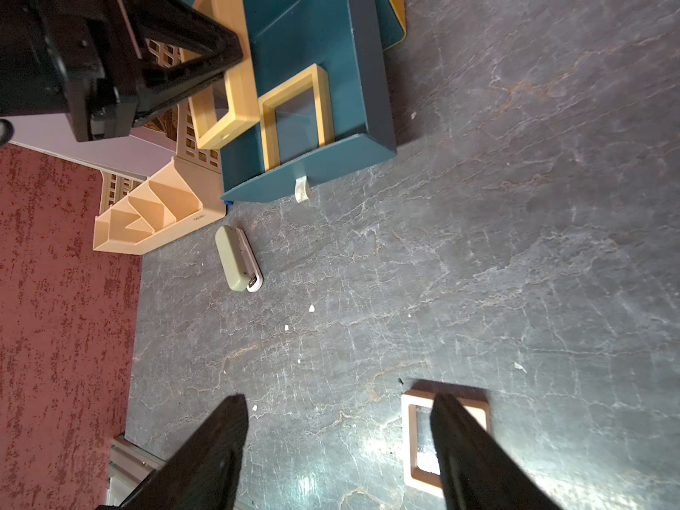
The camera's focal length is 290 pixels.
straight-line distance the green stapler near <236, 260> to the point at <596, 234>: 38 cm
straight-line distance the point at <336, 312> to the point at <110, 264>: 63 cm
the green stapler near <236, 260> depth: 40 cm
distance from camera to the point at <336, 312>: 34 cm
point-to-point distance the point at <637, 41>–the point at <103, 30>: 35 cm
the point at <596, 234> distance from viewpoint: 22 cm
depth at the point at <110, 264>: 66 cm
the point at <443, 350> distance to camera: 27 cm
